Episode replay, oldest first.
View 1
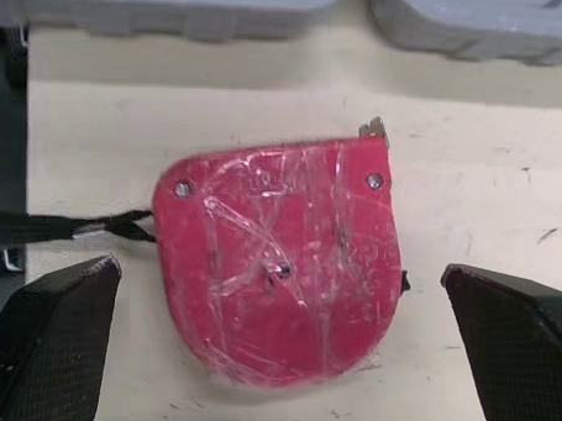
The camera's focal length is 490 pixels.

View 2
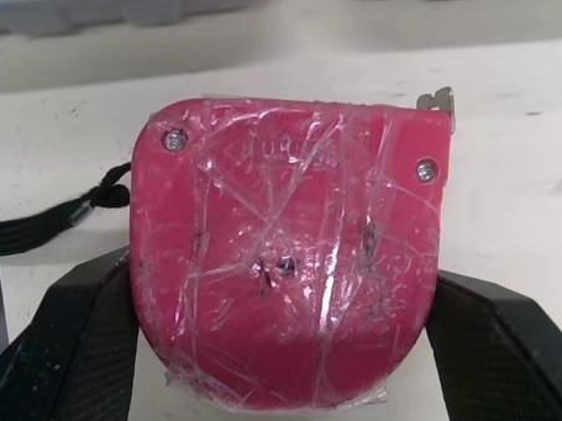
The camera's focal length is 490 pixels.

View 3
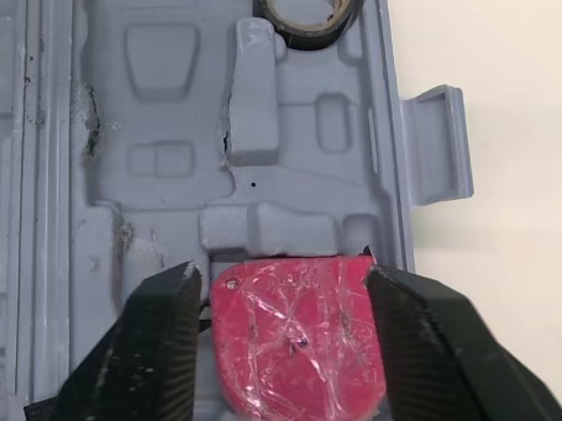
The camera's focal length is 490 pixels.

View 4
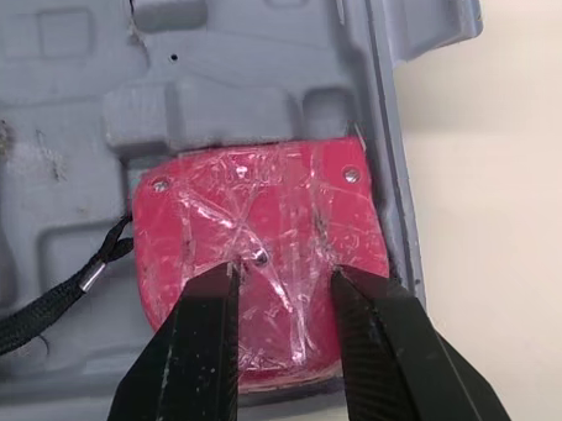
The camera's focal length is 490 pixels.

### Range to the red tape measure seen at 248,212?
106 mm.

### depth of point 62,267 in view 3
156 mm.

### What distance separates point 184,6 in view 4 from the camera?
127 mm.

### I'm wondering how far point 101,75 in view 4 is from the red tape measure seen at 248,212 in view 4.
59 mm.

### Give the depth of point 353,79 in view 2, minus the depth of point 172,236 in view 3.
-49 mm.

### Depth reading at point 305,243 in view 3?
168 mm.

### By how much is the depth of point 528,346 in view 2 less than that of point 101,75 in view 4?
59 mm.

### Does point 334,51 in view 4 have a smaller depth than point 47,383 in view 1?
No.

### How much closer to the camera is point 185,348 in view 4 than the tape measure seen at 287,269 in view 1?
39 mm.

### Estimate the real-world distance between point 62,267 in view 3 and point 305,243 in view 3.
83 mm.

